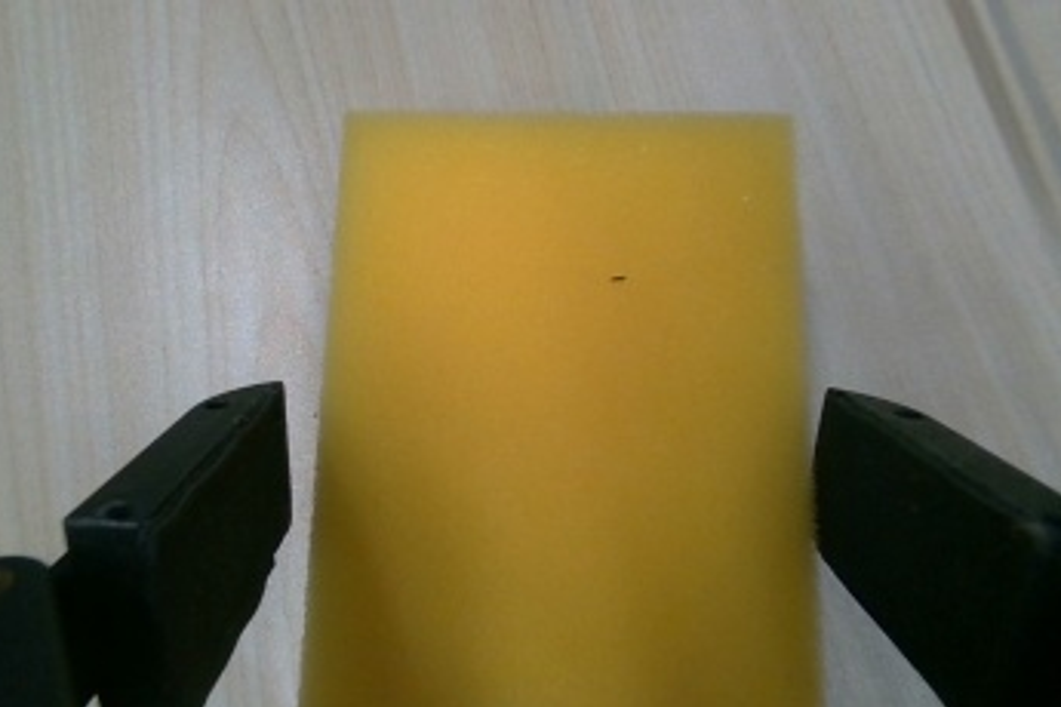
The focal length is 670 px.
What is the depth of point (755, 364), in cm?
9.4
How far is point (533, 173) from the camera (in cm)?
10.1
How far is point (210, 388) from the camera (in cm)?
13.3
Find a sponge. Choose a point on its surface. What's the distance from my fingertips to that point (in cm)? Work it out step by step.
Where the fingertips would meet: at (534, 407), depth: about 11.2 cm
Sponge: at (570, 428), depth: about 9.3 cm
Forward = object depth - fingertip depth = 9.3 - 11.2 = -1.9 cm
Right of the fingertips: about 0.4 cm
Down from the fingertips: about 0.2 cm
Straight-line distance = sqrt(forward^2 + right^2 + down^2) = sqrt((-1.9)^2 + 0.4^2 + 0.2^2) = 2.0 cm
